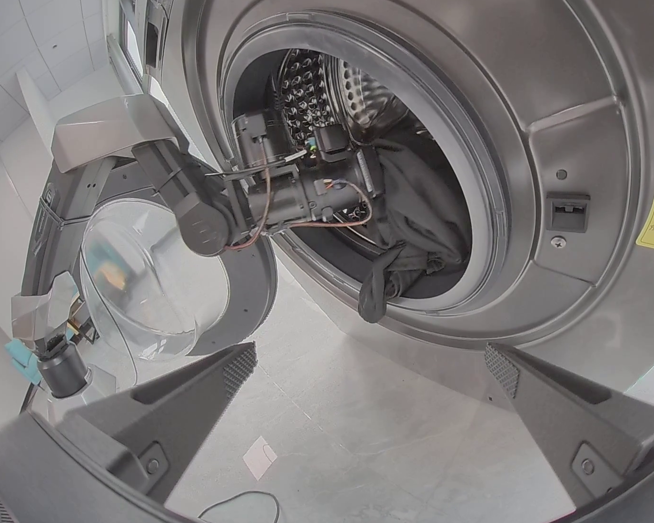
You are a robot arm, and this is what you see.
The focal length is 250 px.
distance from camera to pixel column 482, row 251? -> Approximately 14 cm
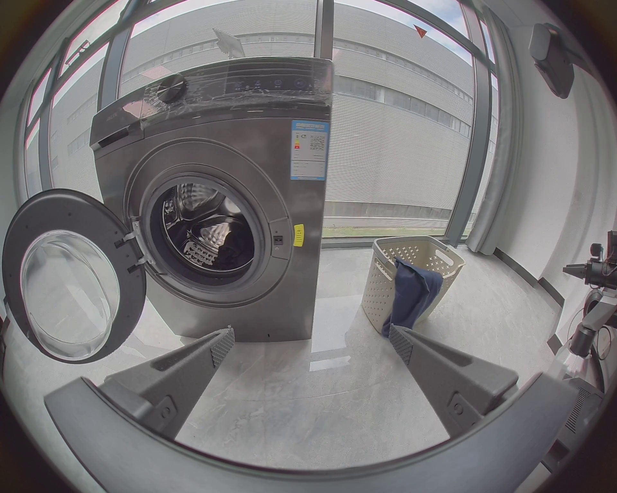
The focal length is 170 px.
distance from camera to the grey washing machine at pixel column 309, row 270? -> Approximately 42 cm
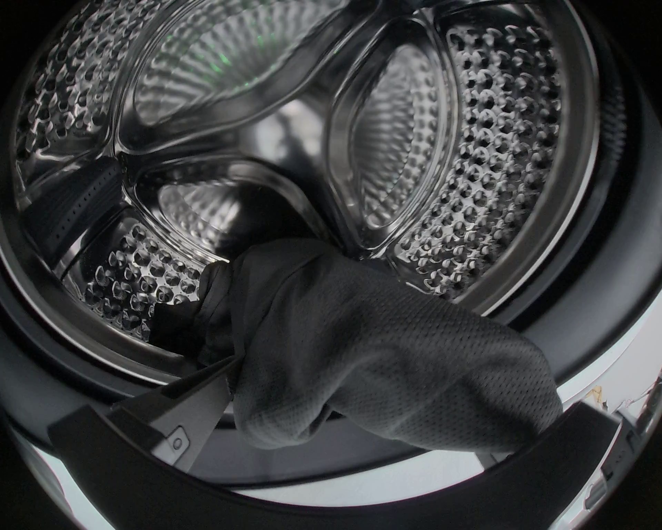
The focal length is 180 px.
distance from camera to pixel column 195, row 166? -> Approximately 17 cm
